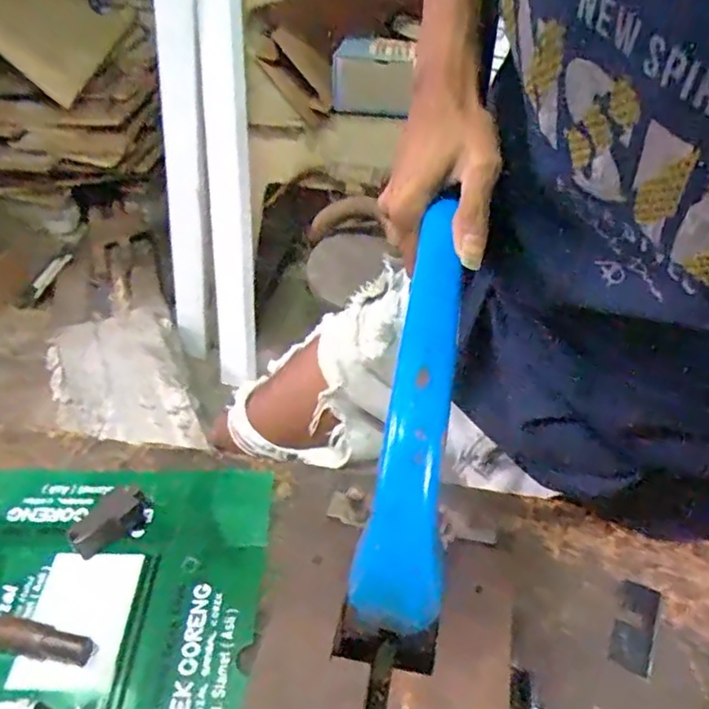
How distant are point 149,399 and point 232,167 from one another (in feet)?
1.899

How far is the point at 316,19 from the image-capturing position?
1.410m

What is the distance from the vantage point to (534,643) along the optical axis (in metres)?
0.410

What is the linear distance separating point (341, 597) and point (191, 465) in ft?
0.805

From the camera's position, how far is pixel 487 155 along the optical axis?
1.247 feet

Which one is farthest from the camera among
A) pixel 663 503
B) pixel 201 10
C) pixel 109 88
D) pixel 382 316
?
pixel 109 88

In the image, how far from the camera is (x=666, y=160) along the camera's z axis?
0.240 metres

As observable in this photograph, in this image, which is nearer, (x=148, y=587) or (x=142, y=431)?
(x=148, y=587)

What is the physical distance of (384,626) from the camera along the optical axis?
300 mm

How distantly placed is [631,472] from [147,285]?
1707 millimetres

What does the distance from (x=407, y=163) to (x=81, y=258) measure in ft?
6.186

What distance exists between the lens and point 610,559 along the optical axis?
44.8 centimetres

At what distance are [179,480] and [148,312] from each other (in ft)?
4.503

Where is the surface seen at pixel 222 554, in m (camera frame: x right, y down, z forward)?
(-0.094, 0.143, 0.452)

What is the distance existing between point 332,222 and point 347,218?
0.041 metres

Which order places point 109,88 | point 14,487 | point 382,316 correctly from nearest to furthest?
point 14,487
point 382,316
point 109,88

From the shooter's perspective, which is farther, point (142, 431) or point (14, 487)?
point (142, 431)

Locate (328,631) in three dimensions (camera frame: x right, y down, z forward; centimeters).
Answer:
(-1.2, 12.6, 28.8)

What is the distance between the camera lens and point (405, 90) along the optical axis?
151.4 cm

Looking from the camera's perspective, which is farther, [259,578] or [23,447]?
[23,447]

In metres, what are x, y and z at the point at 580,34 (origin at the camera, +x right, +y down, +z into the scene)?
(0.089, -0.125, 0.248)

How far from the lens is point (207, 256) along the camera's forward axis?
173.7cm

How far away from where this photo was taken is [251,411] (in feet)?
2.289
